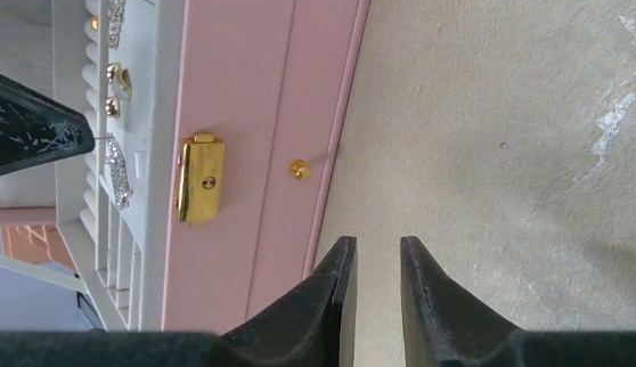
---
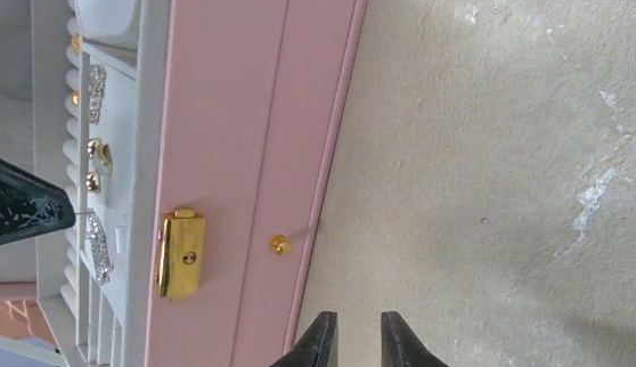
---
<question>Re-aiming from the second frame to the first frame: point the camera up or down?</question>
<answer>down</answer>
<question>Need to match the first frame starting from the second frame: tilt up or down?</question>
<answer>down</answer>
